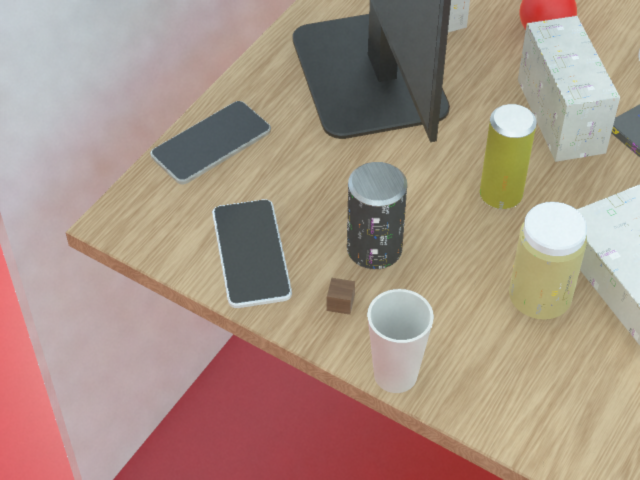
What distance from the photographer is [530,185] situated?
1554mm

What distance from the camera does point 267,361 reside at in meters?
2.337

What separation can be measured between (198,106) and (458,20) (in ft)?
1.248

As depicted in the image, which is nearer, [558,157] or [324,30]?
[558,157]

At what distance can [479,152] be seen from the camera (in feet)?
5.215

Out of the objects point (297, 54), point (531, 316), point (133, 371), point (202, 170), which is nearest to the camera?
point (531, 316)

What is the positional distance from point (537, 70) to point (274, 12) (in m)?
0.528

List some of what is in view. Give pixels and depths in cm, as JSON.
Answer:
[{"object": "can", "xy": [507, 156], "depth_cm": 145.2}, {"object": "monitor", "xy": [369, 71], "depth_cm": 167.0}]

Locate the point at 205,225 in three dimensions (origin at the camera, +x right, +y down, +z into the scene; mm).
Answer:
(-138, -18, 1514)

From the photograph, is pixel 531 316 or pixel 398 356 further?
pixel 531 316

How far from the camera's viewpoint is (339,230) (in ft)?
4.949

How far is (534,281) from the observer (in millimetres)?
1371

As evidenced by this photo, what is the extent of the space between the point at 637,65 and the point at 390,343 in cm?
64.5

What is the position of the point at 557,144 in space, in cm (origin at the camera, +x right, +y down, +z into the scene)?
(29.5, -11.9, 155.9)

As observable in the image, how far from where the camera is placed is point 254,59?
1700mm

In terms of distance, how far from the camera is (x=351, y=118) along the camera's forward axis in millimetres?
1614

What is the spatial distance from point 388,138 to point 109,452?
839 mm

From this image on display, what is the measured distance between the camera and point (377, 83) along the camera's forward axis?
1.655 meters
